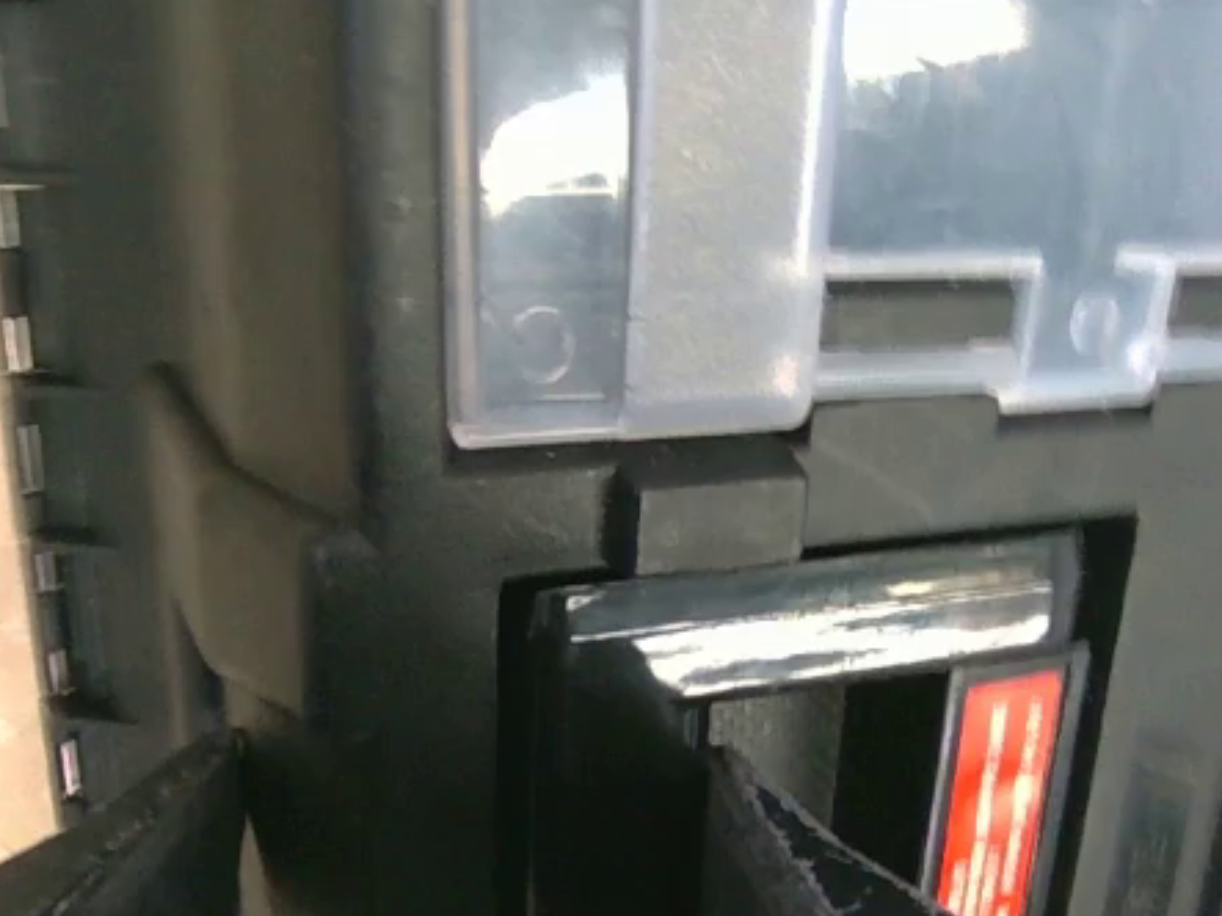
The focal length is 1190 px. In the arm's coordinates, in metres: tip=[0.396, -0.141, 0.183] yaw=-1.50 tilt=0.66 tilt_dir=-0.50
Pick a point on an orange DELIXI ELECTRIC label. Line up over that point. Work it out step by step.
Orange DELIXI ELECTRIC label: at (1005, 749)
Where the gripper would land: (468, 760)
Gap right in the image ≈ 0.056 m
Gap up in the image ≈ 0.005 m
Image right, in the arm's axes = (cos(yaw), sin(yaw)) = (cos(-1.50), sin(-1.50)) = (0.071, -0.997)
Image up, in the arm's axes = (-sin(yaw), cos(yaw)) = (0.997, 0.071)
Move = gap right × image right + gap up × image up = 0.056 × (0.071, -0.997) + 0.005 × (0.997, 0.071) = (0.009, -0.055) m
Goal = tip + move = (0.396, -0.141) + (0.009, -0.055) = (0.405, -0.196) m
Length of the move = √(0.009² + (-0.055)²) = 0.056 m
Lined up before moving (within 0.02 m)? 0.056 ≥ 0.02, so no
